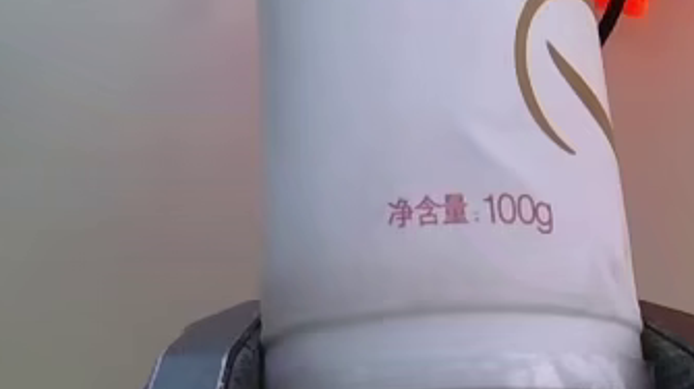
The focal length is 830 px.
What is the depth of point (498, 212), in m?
0.077
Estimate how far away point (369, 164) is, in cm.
8.0
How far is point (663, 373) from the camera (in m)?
0.079
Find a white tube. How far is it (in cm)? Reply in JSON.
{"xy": [454, 319], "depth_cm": 7.3}
